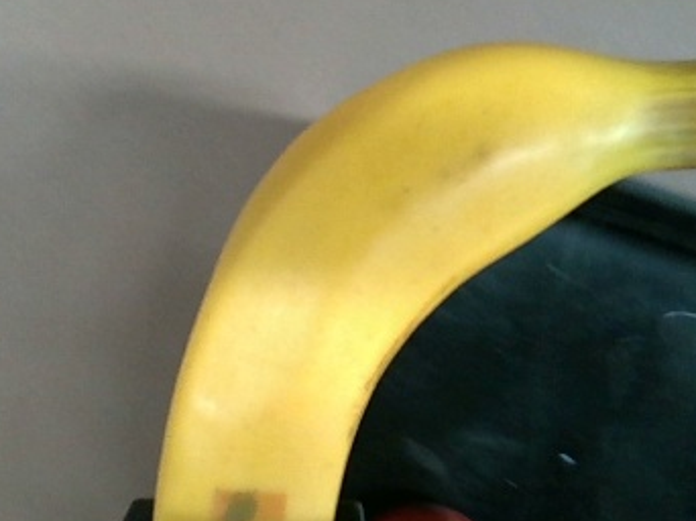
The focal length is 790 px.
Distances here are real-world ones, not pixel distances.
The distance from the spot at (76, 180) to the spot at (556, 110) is 21.5 centimetres.
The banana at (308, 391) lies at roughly 12.9 centimetres from the camera.
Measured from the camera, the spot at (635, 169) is 14.4 centimetres away.
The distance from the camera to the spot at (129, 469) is 32.4 centimetres.
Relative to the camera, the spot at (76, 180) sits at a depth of 29.8 centimetres.
